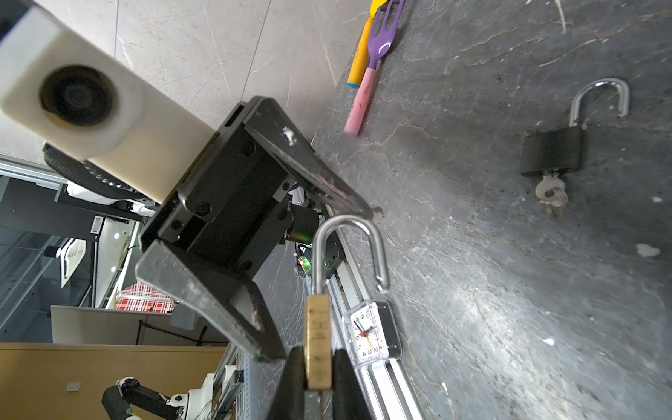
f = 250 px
**Question:** What's the z-distance of the spot at pixel 196,276 from the camera?
A. 20 centimetres
B. 3 centimetres
C. 6 centimetres
D. 11 centimetres
**Answer:** D

**Question:** What's the z-distance of the spot at pixel 20,367 from the camera?
A. 252 centimetres
B. 410 centimetres
C. 155 centimetres
**Answer:** C

**Question:** What's the z-distance of the spot at pixel 608,146 from the camera?
A. 33 centimetres
B. 18 centimetres
**Answer:** B

**Question:** What's the z-distance of the spot at pixel 127,137 from the camera?
A. 7 centimetres
B. 11 centimetres
**Answer:** B

**Question:** What's the z-distance of the spot at pixel 264,381 from the camera?
A. 52 centimetres
B. 99 centimetres
**Answer:** A

